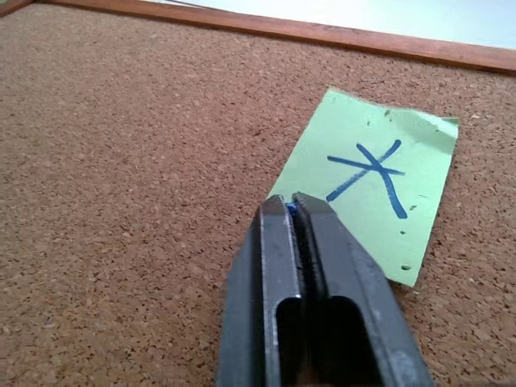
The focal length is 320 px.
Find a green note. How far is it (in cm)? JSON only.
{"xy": [373, 159], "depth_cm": 11.1}
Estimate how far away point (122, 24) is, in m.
0.210
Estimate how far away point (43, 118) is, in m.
0.153
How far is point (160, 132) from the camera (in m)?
0.138
